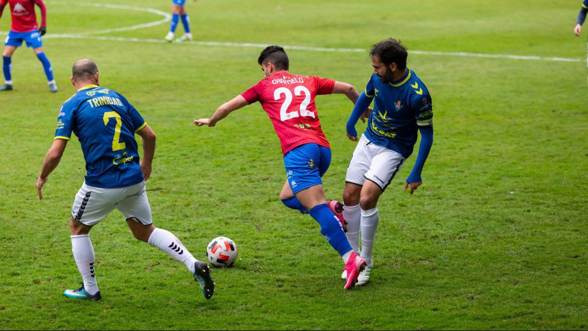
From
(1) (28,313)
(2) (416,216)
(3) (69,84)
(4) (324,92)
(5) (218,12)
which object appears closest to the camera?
(1) (28,313)

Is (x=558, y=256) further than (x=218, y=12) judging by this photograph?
No

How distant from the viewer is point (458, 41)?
44.3 m

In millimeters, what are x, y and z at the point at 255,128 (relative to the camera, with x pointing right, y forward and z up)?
(-736, 25312, 703)

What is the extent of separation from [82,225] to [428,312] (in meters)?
3.07

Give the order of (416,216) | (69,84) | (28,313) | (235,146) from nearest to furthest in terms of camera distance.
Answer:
(28,313) < (416,216) < (235,146) < (69,84)

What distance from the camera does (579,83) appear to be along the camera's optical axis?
105ft

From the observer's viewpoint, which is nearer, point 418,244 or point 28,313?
point 28,313

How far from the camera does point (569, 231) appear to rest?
15.5 meters

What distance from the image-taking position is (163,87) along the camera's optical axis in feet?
104

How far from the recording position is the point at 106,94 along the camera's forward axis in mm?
11531

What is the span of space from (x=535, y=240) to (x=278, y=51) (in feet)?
12.5

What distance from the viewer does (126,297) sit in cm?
1211

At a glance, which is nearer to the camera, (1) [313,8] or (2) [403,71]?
(2) [403,71]

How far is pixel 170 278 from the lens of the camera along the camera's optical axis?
13008mm

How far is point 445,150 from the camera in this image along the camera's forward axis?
22.6m

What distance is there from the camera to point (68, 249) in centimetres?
1441

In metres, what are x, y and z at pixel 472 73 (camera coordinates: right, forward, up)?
(4.64, 34.84, 2.38)

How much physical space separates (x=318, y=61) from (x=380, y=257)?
24.1 metres

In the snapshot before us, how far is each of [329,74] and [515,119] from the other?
9114 mm

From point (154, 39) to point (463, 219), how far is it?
30.8 m

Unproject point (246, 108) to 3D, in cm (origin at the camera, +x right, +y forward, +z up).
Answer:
(-100, 2837, 121)

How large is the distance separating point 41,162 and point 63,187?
88.1 inches
